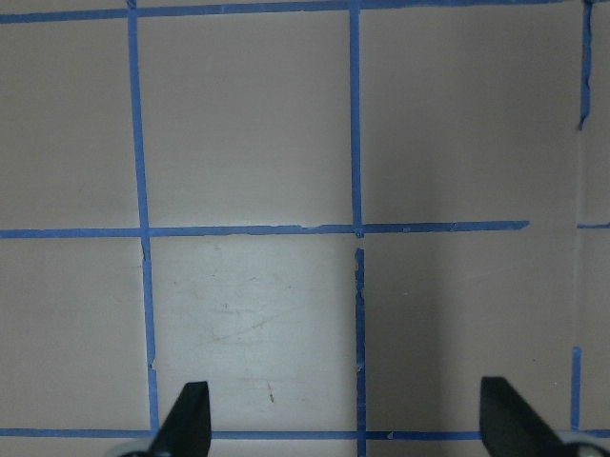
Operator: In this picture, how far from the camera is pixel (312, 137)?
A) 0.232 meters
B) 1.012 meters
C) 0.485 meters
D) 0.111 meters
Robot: C
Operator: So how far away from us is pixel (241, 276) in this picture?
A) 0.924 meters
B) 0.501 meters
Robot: B
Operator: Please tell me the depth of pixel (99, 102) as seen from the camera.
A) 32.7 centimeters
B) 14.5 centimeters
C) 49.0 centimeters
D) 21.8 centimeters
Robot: C
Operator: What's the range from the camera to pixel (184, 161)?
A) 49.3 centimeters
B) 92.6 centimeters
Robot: A
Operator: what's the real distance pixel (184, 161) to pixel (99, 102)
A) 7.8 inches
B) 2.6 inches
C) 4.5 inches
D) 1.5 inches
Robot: C
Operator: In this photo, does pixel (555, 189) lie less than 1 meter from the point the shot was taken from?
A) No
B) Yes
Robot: B
